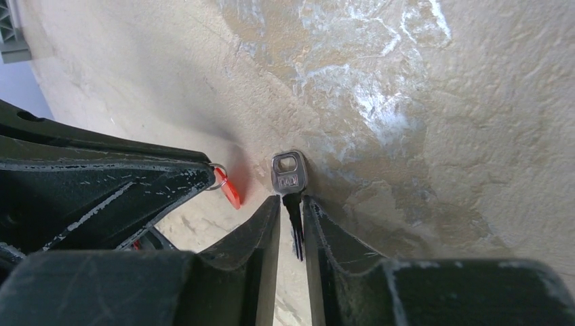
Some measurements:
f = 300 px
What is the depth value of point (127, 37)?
20.4 centimetres, roughly.
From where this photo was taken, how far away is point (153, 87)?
Roughly 21.1 centimetres.
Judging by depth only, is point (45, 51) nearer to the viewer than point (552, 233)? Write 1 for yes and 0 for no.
0
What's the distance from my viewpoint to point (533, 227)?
Roughly 8.8 centimetres.
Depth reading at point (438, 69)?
Somewhere near 8.7 centimetres.
